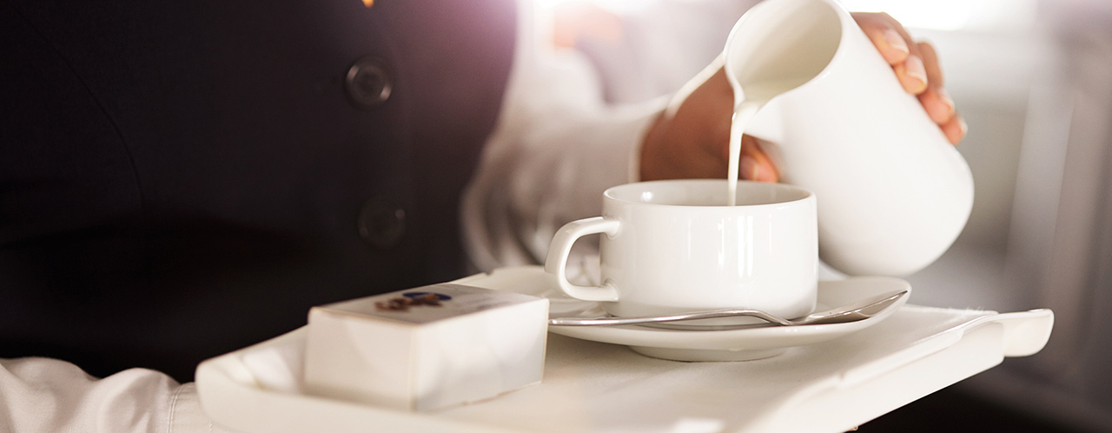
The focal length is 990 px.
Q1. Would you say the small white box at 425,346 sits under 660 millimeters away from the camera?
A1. Yes.

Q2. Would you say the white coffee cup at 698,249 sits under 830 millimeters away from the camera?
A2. Yes.

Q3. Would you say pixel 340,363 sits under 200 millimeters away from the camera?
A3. No.

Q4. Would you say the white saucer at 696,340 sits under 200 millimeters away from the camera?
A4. No.

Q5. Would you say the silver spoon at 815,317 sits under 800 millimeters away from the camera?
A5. Yes.

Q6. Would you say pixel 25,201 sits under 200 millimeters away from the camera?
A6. No.

